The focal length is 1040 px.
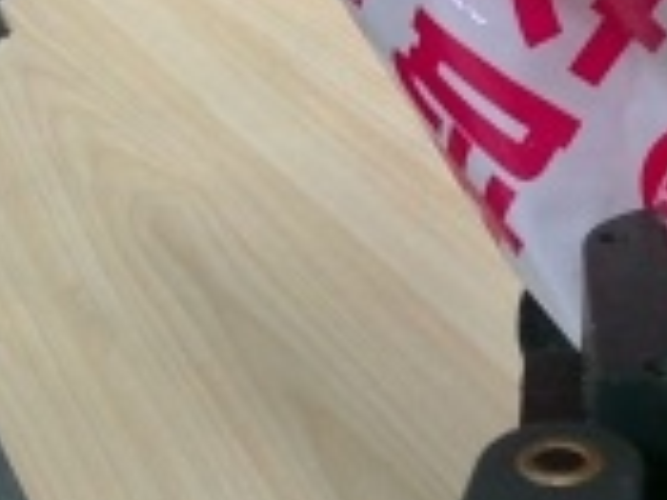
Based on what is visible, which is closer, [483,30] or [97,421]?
[483,30]

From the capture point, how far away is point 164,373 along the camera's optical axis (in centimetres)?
29.6

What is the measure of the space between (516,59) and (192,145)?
0.237 m

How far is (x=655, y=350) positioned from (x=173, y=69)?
329mm

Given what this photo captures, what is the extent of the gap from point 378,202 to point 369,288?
0.098 feet

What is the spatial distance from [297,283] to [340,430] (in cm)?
5.2

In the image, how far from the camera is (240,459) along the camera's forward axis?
264 mm

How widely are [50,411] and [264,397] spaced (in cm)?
7.1

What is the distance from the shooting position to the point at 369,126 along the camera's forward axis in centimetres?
31.7

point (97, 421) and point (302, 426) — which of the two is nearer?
point (302, 426)

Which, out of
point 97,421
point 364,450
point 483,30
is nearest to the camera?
point 483,30

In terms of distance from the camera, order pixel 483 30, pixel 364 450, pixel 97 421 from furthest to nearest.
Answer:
1. pixel 97 421
2. pixel 364 450
3. pixel 483 30

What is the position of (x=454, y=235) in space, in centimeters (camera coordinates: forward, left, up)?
(27.1, -3.2, 0.4)

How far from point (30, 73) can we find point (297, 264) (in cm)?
19.5

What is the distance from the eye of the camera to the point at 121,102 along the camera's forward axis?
15.55 inches

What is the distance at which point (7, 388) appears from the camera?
1.072ft

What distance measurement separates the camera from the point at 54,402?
12.28 inches

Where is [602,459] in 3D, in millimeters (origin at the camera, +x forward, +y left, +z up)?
(72, -19, -15)

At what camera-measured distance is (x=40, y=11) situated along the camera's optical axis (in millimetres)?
473

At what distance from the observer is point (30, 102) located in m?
0.428

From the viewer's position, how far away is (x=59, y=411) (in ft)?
1.014

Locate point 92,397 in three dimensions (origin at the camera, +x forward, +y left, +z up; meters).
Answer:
(0.305, 0.063, -0.040)

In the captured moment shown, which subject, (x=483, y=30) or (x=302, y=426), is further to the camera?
(x=302, y=426)
